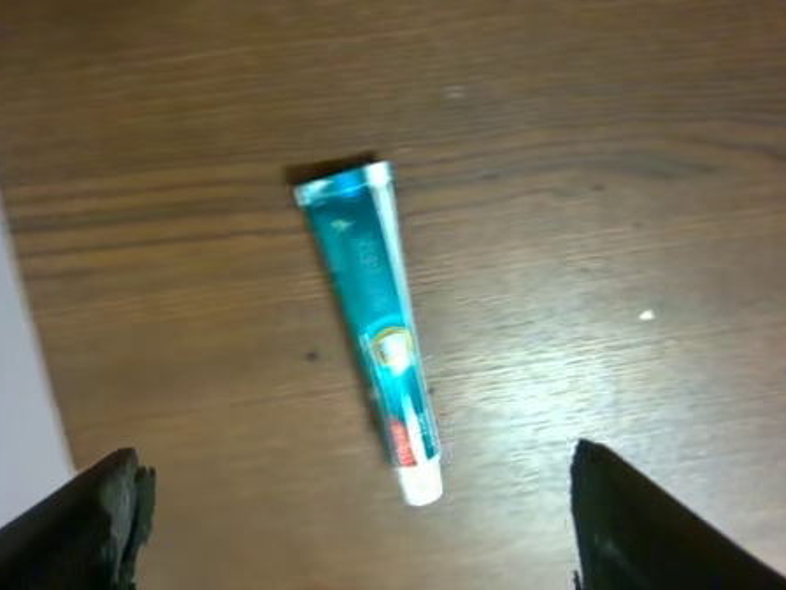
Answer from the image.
* **the toothpaste tube at pixel (x=348, y=202) ahead of fingertips along the gripper's axis:** 13 centimetres.
